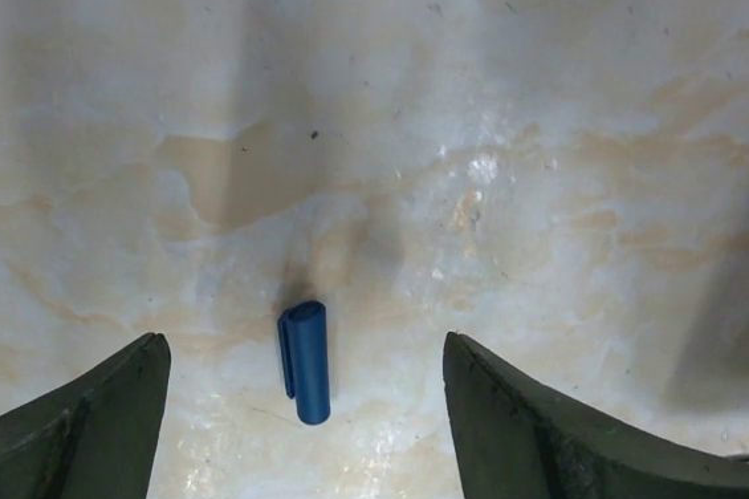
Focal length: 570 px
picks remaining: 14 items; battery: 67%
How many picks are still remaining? There are 14 items left to pick.
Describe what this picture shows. Two dark gripper fingers reach in from the bottom of the view, with a small blue object lying between them on a glossy, marble-patterned surface in cream and tan.
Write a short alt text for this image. A blue pen cap on a marbled surface, seen between two dark gripper fingers.
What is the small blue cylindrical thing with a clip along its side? It looks like a pen cap.
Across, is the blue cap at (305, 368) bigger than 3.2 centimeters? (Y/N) N
